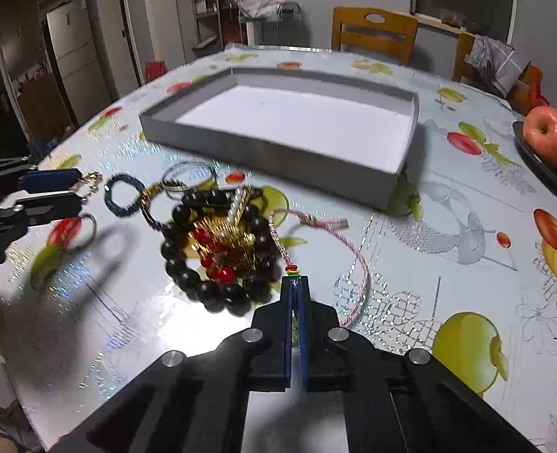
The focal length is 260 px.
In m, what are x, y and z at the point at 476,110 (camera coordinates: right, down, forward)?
(0.360, -0.215, 0.328)

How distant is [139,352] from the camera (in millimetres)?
123

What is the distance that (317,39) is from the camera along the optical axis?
1131mm

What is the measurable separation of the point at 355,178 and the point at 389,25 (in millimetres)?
1153

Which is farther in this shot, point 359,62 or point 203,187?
point 359,62

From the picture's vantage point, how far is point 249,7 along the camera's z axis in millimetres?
920

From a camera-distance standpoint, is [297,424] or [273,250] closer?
[297,424]

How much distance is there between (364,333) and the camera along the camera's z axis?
0.412 feet

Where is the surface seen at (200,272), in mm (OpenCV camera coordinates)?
(-50, 30, 159)

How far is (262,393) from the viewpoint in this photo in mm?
109

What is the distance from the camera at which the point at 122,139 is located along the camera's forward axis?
30.1cm

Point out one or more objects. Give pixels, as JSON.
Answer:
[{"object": "pink cord bracelet", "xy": [316, 220]}]

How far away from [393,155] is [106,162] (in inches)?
13.14

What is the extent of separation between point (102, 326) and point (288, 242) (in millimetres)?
144

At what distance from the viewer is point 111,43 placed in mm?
2060

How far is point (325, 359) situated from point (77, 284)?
19.3 centimetres

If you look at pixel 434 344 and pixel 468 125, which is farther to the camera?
pixel 468 125

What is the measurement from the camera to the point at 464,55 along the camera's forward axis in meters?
0.679
